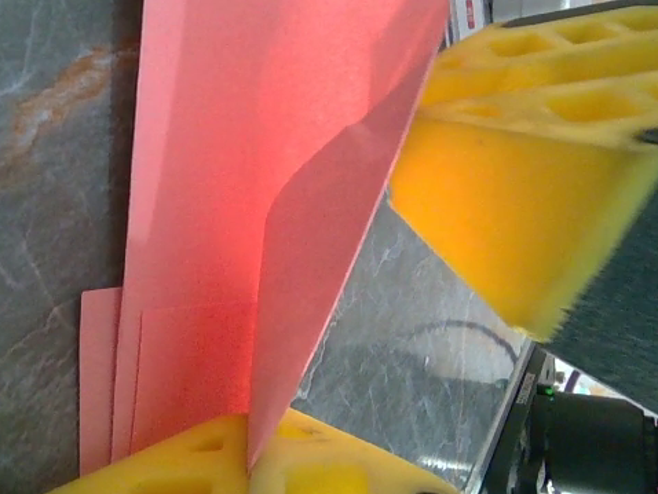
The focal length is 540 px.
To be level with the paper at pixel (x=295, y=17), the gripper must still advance 6 cm.
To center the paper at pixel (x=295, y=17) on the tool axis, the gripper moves 1 cm to the right and 6 cm up.
